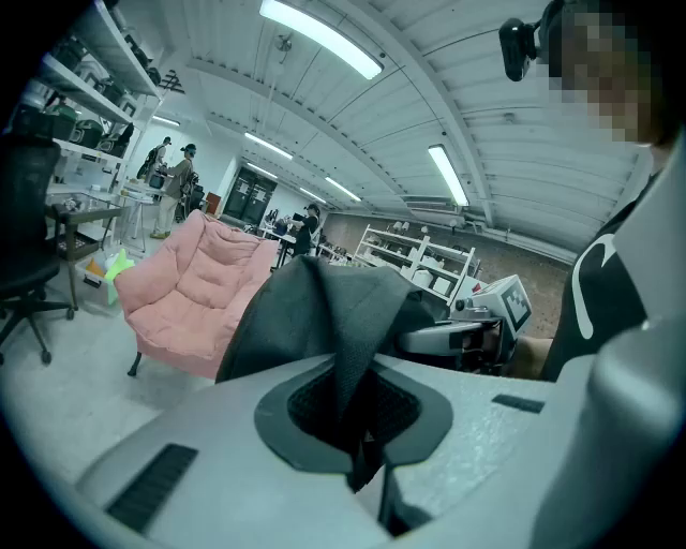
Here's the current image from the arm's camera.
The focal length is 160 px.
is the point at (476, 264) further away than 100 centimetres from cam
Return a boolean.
true

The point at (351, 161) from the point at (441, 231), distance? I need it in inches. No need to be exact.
104 inches

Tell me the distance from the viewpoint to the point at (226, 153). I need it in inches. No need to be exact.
143 inches

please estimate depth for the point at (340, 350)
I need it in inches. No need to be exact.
4 inches

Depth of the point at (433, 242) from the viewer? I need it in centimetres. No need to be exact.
342 centimetres

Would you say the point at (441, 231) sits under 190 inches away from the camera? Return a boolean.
true

